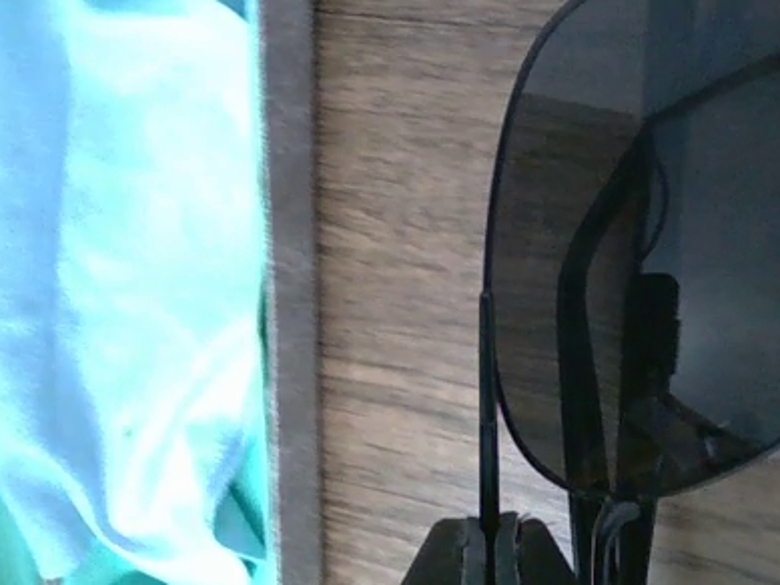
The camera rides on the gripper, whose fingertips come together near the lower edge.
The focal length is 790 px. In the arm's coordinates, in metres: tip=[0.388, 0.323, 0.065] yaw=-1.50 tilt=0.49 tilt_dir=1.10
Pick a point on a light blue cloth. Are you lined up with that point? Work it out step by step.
Light blue cloth: pixel (111, 181)
Going straight down, the gripper lands at: (548, 491)
Error right in the picture ≈ -0.100 m
Error up in the picture ≈ 0.041 m
Picture right, in the arm's axes = (cos(yaw), sin(yaw)) = (cos(-1.50), sin(-1.50)) = (0.071, -0.997)
Picture up, in the arm's axes = (-sin(yaw), cos(yaw)) = (0.997, 0.071)
Move = error right * picture right + error up * picture up = -0.100 * (0.071, -0.997) + 0.041 * (0.997, 0.071) = (0.034, 0.103) m
New position = tip + move = (0.388, 0.323) + (0.034, 0.103) = (0.422, 0.426) m
Length of the move = sqrt(0.034^2 + 0.103^2) = 0.108 m
Lined up (within 0.02 m)? 0.108 >= 0.02, so no
